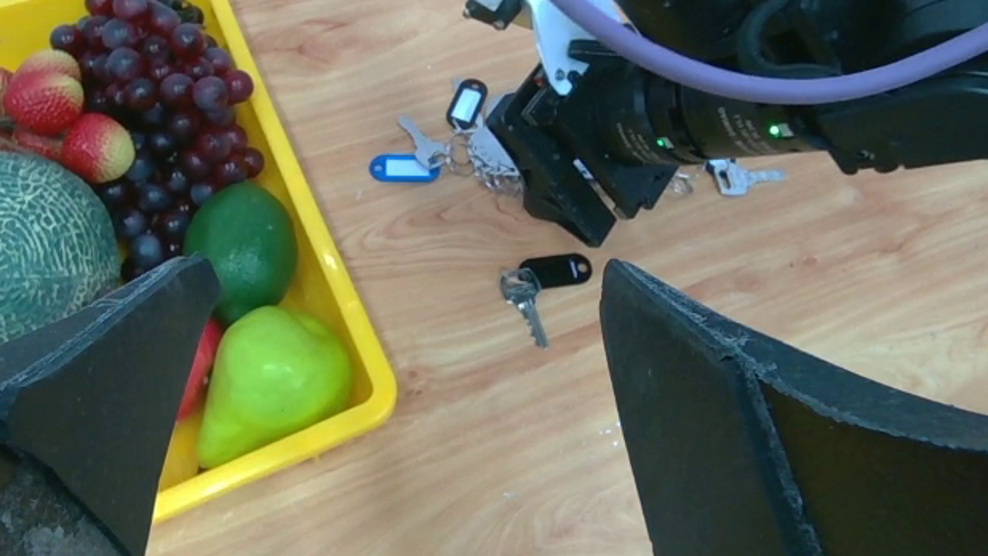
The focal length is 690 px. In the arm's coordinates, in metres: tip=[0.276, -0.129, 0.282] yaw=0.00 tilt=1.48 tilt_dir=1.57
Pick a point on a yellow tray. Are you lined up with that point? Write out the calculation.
Yellow tray: at (13, 18)
Spot straight below the gripper: (401, 498)
Error right in the image ~ -0.272 m
Error up in the image ~ 0.298 m
Image right, in the arm's axes = (cos(yaw), sin(yaw)) = (cos(0.00), sin(0.00)) = (1.000, 0.000)
Image up, in the arm's axes = (-sin(yaw), cos(yaw)) = (0.000, 1.000)
Move = error right * image right + error up * image up = -0.272 * (1.000, 0.000) + 0.298 * (0.000, 1.000) = (-0.272, 0.298) m
Target = tip + move = (0.276, -0.129) + (-0.272, 0.298) = (0.004, 0.169) m
Length of the move = sqrt((-0.272)**2 + 0.298**2) = 0.403 m
Lined up (within 0.02 m)? 0.403 >= 0.02, so no
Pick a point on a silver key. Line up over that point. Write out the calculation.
Silver key: at (518, 285)
Spot straight below the gripper: (401, 498)
Error right in the image ~ 0.074 m
Error up in the image ~ 0.125 m
Image right, in the arm's axes = (cos(yaw), sin(yaw)) = (cos(0.00), sin(0.00)) = (1.000, 0.000)
Image up, in the arm's axes = (-sin(yaw), cos(yaw)) = (0.000, 1.000)
Move = error right * image right + error up * image up = 0.074 * (1.000, 0.000) + 0.125 * (0.000, 1.000) = (0.074, 0.125) m
Target = tip + move = (0.276, -0.129) + (0.074, 0.125) = (0.350, -0.004) m
Length of the move = sqrt(0.074**2 + 0.125**2) = 0.145 m
Lined up already (within 0.02 m)? 0.145 >= 0.02, so no
